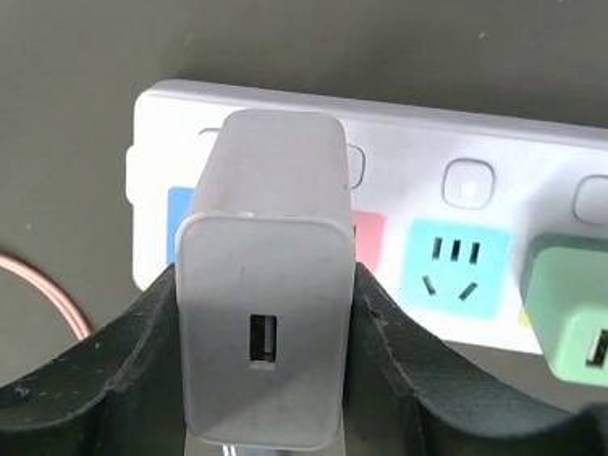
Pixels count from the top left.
Which object has the greater depth, the spot at 267,152 or the spot at 191,133?
=> The spot at 191,133.
How much distance separates the camera from the spot at 39,223 in m?
=> 0.266 metres.
How much distance separates the camera from the spot at 558,262 in m?
=> 0.191 metres.
How far apart are the spot at 25,49 and the spot at 447,8 in real space, point to point in m?
=> 0.160 metres.
